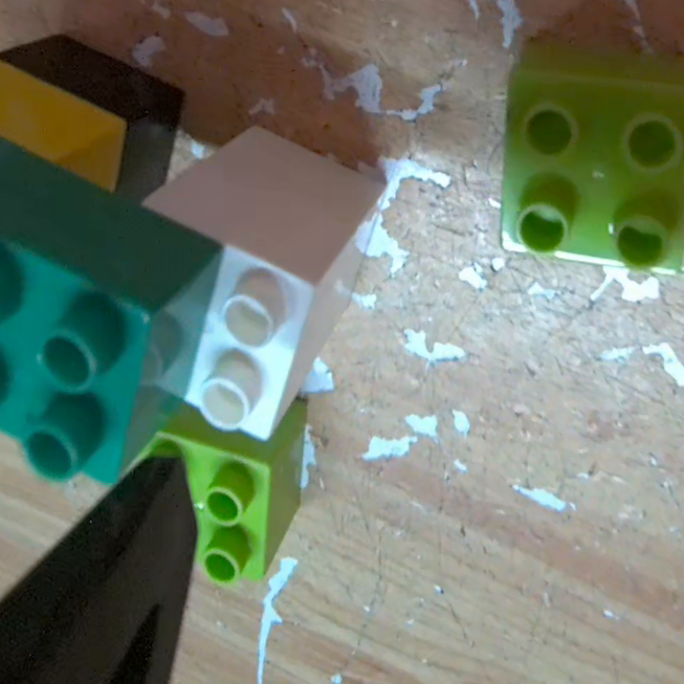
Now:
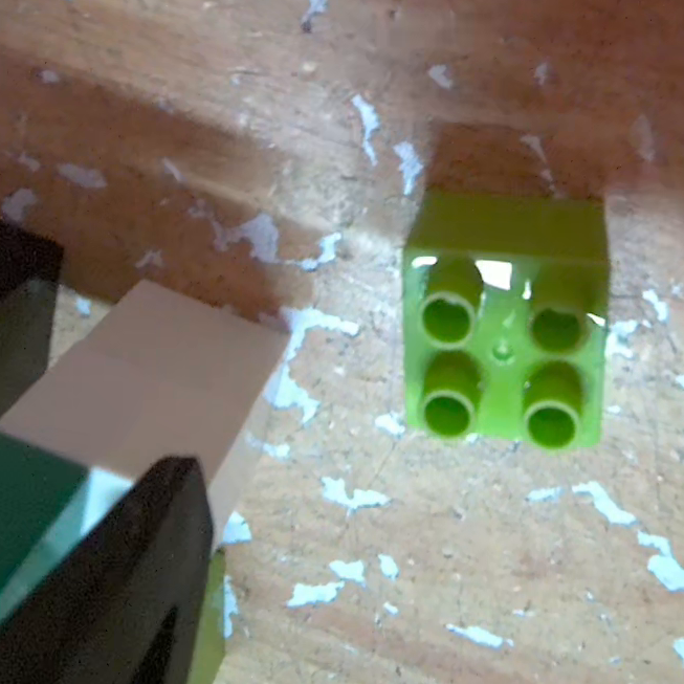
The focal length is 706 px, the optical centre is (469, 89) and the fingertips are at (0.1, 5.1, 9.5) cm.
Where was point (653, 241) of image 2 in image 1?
out of view
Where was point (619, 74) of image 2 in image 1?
out of view
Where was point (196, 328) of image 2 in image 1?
[301, 168]
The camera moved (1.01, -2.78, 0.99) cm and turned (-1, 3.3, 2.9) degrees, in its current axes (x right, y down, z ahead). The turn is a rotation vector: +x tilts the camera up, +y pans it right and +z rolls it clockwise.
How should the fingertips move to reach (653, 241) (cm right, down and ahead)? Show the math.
Match in image 1: out of view, so can't triangulate
Estimated depth ≈ 12.4 cm
Right of the camera ≈ 3.2 cm
Down from the camera ≈ 2.5 cm
From the fingertips = (right, down, depth) - fingertips = (3.2, 2.5, 12.4) - (0.1, 5.1, 9.5) = (3.1, -2.6, 2.9) cm
Between the fingers? no
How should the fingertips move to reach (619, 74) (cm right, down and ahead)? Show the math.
Match in image 1: out of view, so can't triangulate
Estimated depth ≈ 11.6 cm
Right of the camera = (x - centre x) × depth / focal length = (619 - 469) × 11.6 / 706 = 2.5 cm
Down from the camera = (y - centre y) × depth / focal length = (74 - 89) × 11.6 / 706 = -0.2 cm
From the fingertips = (right, down, depth) - fingertips = (2.5, -0.2, 11.6) - (0.1, 5.1, 9.5) = (2.4, -5.3, 2.1) cm
Between the fingers? no
